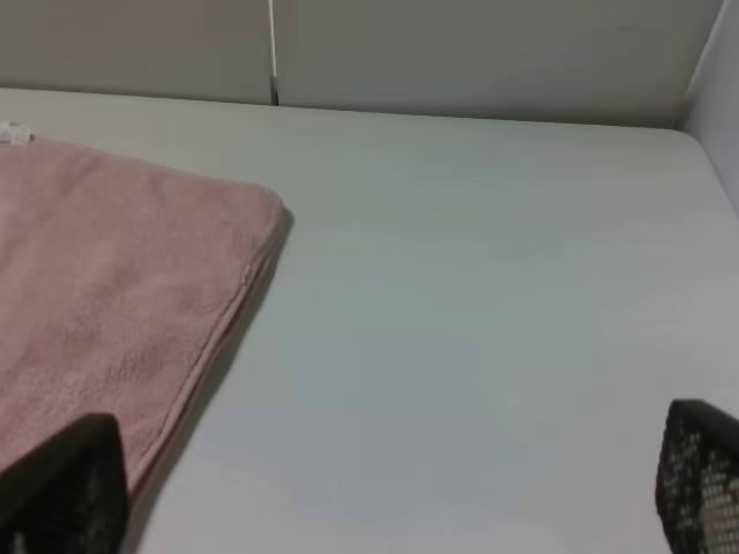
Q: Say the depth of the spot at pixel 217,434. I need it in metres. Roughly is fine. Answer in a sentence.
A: Seen from the camera, the spot at pixel 217,434 lies at a depth of 0.43 m.
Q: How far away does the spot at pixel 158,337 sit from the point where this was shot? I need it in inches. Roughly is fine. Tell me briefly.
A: The depth of the spot at pixel 158,337 is 18 in.
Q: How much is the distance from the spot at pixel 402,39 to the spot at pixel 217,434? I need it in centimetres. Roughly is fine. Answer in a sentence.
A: Measured in 3D, the distance from the spot at pixel 402,39 to the spot at pixel 217,434 is 42 cm.
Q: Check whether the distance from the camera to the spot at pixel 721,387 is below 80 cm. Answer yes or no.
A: Yes
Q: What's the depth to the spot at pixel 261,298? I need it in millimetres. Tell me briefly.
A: The depth of the spot at pixel 261,298 is 505 mm.
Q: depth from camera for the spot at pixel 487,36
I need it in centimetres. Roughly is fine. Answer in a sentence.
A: From where the picture was taken, the spot at pixel 487,36 is about 66 cm away.
